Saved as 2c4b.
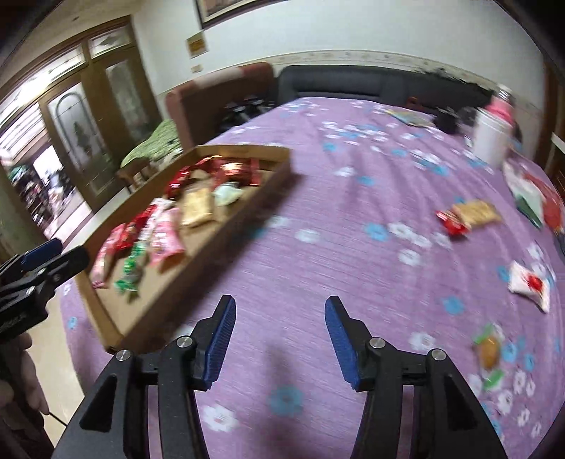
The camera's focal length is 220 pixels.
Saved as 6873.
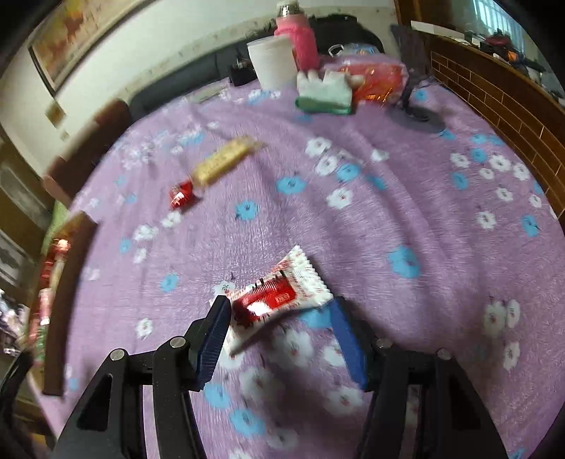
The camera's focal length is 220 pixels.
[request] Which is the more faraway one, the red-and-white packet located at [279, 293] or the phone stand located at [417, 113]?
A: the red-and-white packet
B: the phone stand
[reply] B
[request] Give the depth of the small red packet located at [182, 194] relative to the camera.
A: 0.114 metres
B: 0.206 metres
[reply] B
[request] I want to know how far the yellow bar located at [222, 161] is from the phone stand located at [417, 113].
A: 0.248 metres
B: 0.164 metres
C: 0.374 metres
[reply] A
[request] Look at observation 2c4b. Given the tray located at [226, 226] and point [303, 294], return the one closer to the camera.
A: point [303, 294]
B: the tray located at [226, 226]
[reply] A
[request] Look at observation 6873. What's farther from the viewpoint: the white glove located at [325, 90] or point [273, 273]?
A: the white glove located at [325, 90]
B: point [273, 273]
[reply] A
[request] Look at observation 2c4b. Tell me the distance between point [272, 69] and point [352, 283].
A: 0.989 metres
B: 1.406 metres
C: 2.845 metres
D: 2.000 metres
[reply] D
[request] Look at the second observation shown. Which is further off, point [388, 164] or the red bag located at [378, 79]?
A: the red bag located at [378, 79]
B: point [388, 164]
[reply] A
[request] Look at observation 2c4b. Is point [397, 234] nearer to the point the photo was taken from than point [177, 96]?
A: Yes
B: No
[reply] A
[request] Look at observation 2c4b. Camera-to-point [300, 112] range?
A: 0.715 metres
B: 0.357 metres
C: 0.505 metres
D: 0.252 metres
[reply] C
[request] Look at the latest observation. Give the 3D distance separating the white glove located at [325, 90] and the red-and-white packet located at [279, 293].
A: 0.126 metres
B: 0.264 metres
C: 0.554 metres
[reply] B
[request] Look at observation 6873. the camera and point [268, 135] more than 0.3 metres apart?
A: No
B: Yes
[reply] A
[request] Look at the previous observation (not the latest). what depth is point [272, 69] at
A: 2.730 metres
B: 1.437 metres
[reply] B
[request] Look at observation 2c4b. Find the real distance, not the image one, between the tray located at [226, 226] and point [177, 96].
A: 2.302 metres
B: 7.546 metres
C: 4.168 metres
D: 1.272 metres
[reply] D
